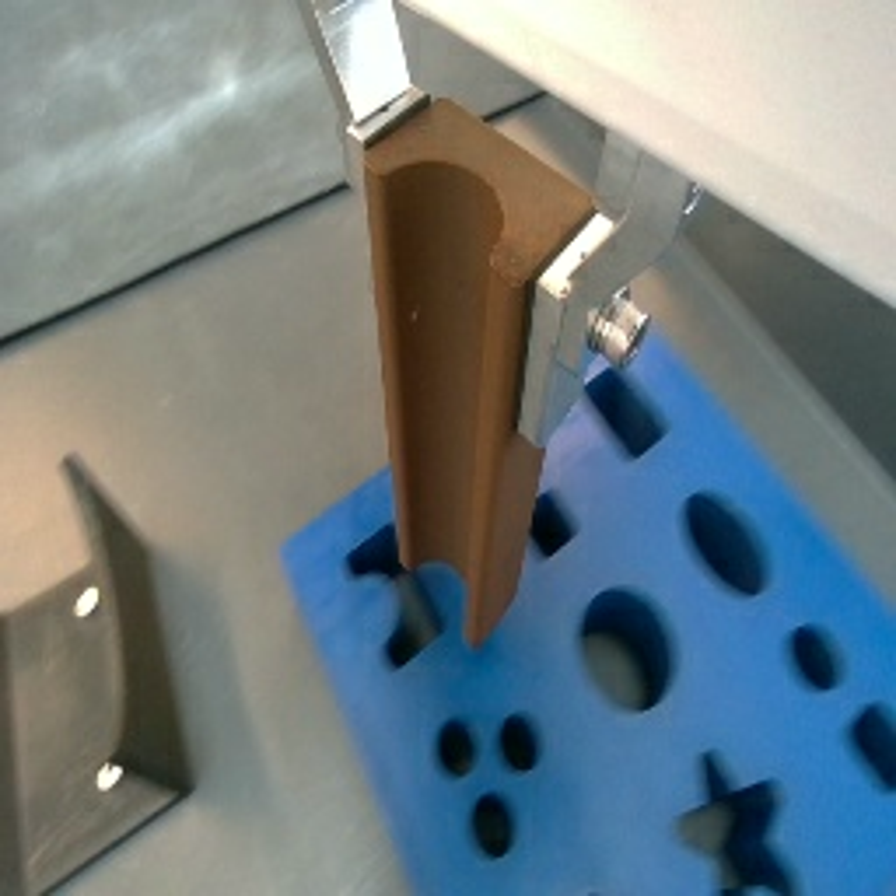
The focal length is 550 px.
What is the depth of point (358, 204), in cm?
45.0
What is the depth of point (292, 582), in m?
0.266
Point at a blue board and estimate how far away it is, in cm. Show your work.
Location: (687, 687)
Opposite edges: (371, 776), (861, 578)
Size in pixels = √((861 - 371)² + (776 - 578)²) = 528 px
Actual size ≈ 23.8 cm
Depth = focal length · actual size / size in pixels = 550 · 23.8 / 528 = 24.8 cm
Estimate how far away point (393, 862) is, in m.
0.259
